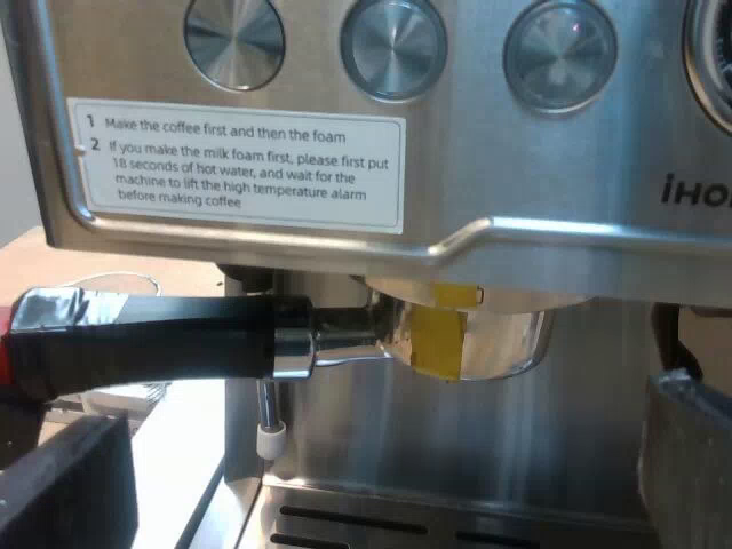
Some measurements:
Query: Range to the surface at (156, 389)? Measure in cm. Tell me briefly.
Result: Approximately 38.9 cm.
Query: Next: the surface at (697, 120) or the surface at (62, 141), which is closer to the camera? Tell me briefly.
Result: The surface at (697, 120) is nearer the lens.
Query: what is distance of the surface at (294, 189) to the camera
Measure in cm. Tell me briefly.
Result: It's roughly 14.9 cm from the lens.
